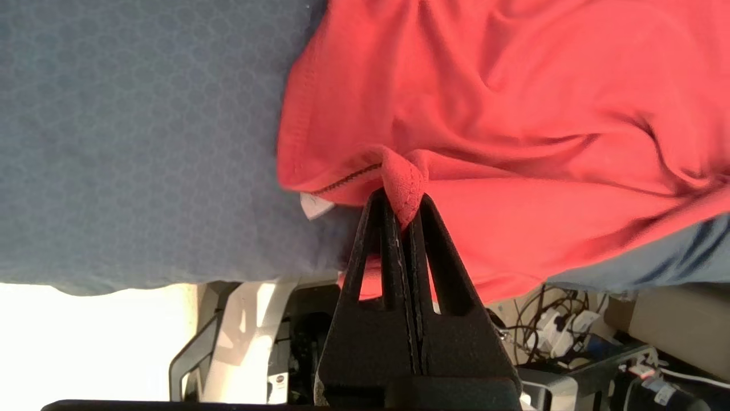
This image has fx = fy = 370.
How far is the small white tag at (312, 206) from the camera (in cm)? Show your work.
True size ≈ 1.8 cm
Edge pixels: (301, 206), (334, 206)
Size in pixels = 334 − 301 = 33 px
Distance from the camera = focal length × true size ÷ size in pixels = 370 × 1.8 ÷ 33 = 20.2 cm
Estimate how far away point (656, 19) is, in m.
0.264
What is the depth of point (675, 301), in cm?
123.2
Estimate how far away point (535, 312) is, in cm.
122.4
